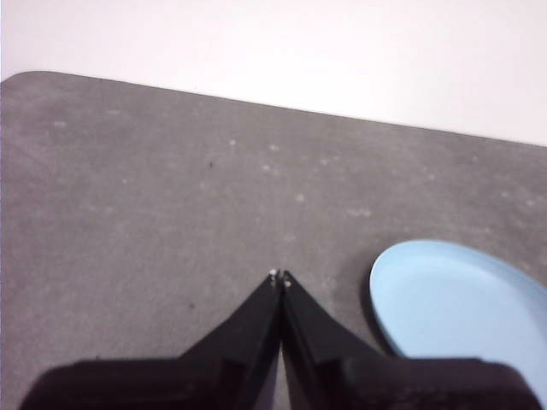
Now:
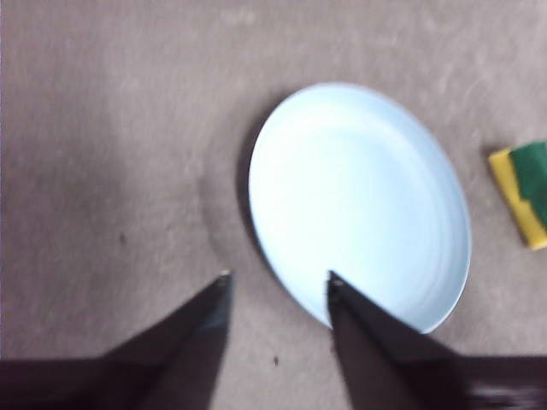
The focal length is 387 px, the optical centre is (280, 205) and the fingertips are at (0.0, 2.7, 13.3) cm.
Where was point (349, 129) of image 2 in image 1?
[456, 274]
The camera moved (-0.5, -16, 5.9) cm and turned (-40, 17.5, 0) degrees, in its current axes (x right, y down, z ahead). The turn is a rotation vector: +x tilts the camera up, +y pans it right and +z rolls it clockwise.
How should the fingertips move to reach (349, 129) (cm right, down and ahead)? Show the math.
Match in image 1: (456, 274)
Lens distortion: small
Without the rotation = (456, 274) rotated by (40, -17.5, 0) degrees = (336, -13)
Shift in y = -13 − 129 = -142 px
Pixels from centre = -13 − 205 = -218 px
Depth = (focal length × move down − pixels from centre × move ahead) ÷ shift = (387 × (-16) − (-218) × 5.9) ÷ (-142) = (-6192 − (-1286.2)) ÷ (-142) = -4905.8 ÷ (-142) = 34.5 cm
Right of the camera = (x − centre x) × depth ÷ focal length = (349 − 280) × 34.5 ÷ 387 = 6.2 cm
Down from the camera = (y − centre y) × depth ÷ focal length = (129 − 205) × 34.5 ÷ 387 = -6.8 cm
From the fingertips = (right, down, depth) − fingertips = (6.2, -6.8, 34.5) − (0.0, 2.7, 13.3) = (6.2, -9.5, 21.2) cm
If I closed now, would that point be between the fingertips? no
